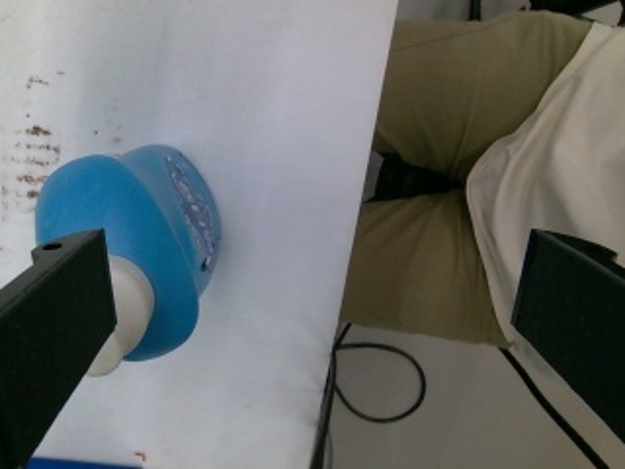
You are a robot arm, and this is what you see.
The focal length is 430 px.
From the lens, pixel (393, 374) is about 117.4 centimeters away.
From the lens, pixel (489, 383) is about 123.4 centimeters away.
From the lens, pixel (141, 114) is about 29.0 centimeters away.
